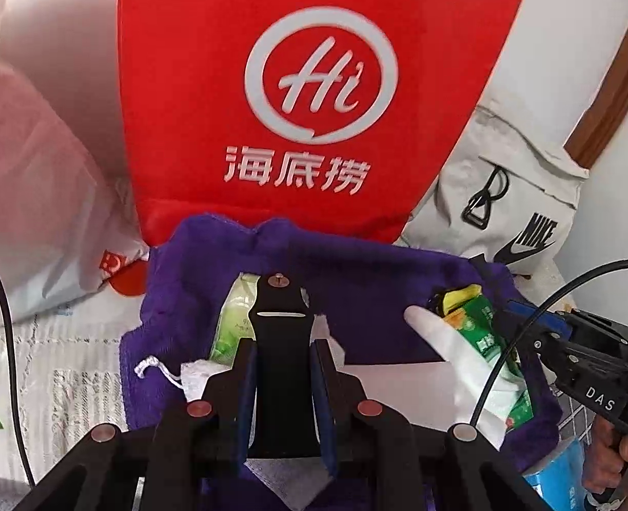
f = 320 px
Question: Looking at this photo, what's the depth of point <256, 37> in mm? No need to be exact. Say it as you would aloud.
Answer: One hundred twenty-nine millimetres

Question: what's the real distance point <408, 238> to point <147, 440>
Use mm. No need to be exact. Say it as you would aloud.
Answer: Three hundred five millimetres

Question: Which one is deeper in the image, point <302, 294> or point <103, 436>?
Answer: Point <302, 294>

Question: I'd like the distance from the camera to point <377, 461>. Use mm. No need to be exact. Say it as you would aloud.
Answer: Sixty millimetres

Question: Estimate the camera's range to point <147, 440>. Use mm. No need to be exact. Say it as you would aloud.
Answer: Sixty-six millimetres

